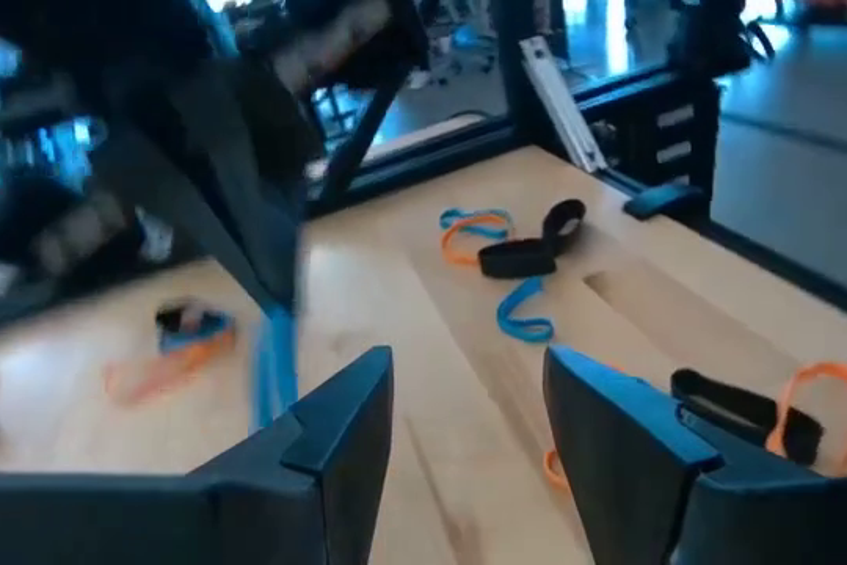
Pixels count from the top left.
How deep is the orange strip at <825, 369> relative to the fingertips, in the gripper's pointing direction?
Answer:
10.2 cm.
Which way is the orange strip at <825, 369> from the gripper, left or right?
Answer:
Right.
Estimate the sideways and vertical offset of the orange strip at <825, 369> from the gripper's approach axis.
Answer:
Right: 16.7 cm, down: 5.5 cm.
